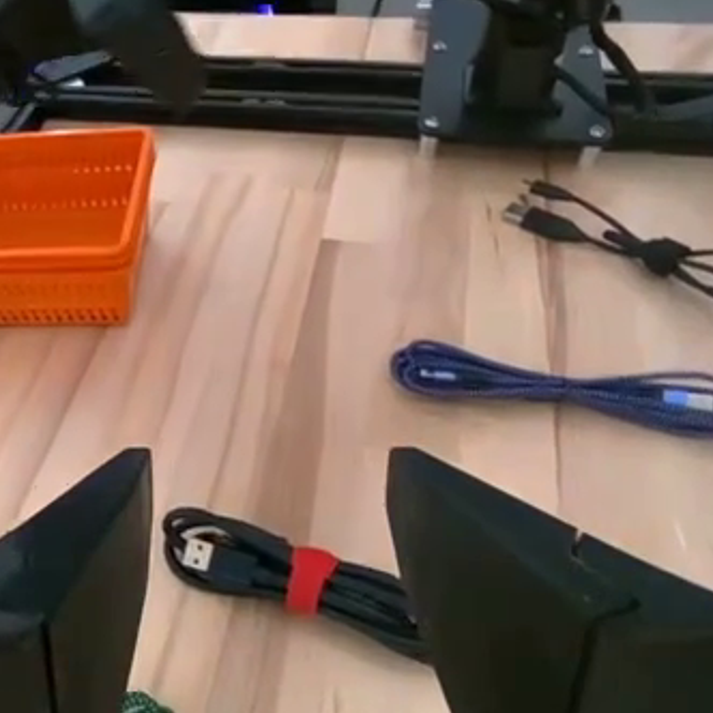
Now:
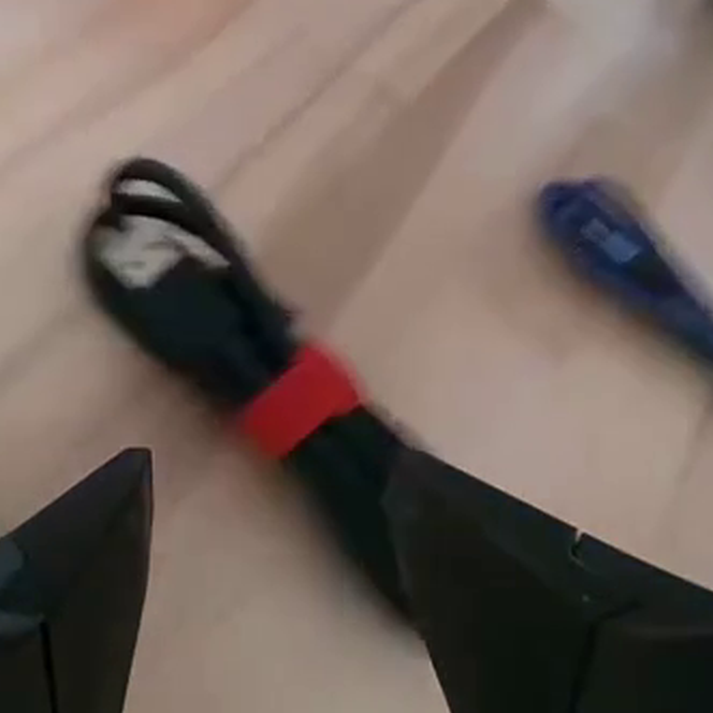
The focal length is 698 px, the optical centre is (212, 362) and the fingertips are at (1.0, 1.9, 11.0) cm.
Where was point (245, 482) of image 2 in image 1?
[309, 634]
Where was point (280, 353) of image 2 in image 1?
[285, 563]
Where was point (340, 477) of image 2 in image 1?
[357, 609]
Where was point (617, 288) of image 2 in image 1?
[460, 396]
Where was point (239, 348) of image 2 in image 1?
[264, 573]
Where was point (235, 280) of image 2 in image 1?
[245, 542]
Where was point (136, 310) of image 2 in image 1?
[208, 580]
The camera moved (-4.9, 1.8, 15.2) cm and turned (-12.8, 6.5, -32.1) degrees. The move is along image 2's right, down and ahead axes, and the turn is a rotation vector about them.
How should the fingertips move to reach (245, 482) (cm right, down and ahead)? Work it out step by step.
Match in image 1: (309, 634)
Lens distortion: small
With the camera's turn undone = (309, 634) rotated by (12.8, -6.5, 32.1) degrees = (121, 462)
Shift in x = 121 - 245 = -124 px
Pixels from centre = 121 - 212 = -91 px
Depth = (focal length × move right - pixels from centre × move ahead) / shift = (698 × (-4.9) - (-91) × 15.2) / (-124) = (-3420.2 - (-1383.2)) / (-124) = -2037 / (-124) = 16.4 cm
Right of the camera = (x - centre x) × depth / focal length = (245 - 212) × 16.4 / 698 = 0.8 cm
Down from the camera = (y - centre y) × depth / focal length = (482 - 362) × 16.4 / 698 = 2.8 cm
From the fingertips = (right, down, depth) - fingertips = (0.8, 2.8, 16.4) - (1.0, 1.9, 11.0) = (-0.2, 0.9, 5.4) cm
Would the fingertips close on that exact spot? no
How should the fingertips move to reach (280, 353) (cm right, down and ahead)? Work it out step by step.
Match in image 1: (285, 563)
Lens distortion: small
With the camera's turn undone = (285, 563) rotated by (12.8, -6.5, 32.1) degrees = (136, 396)
Shift in x = 136 - 280 = -144 px
Pixels from centre = 136 - 212 = -76 px
Depth = (focal length × move right - pixels from centre × move ahead) / shift = (698 × (-4.9) - (-76) × 15.2) / (-144) = (-3420.2 - (-1155.2)) / (-144) = -2265 / (-144) = 15.7 cm
Right of the camera = (x - centre x) × depth / focal length = (280 - 212) × 15.7 / 698 = 1.5 cm
Down from the camera = (y - centre y) × depth / focal length = (353 - 362) × 15.7 / 698 = -0.2 cm
From the fingertips = (right, down, depth) - fingertips = (1.5, -0.2, 15.7) - (1.0, 1.9, 11.0) = (0.5, -2.1, 4.7) cm
Would the fingertips close on that exact spot? no
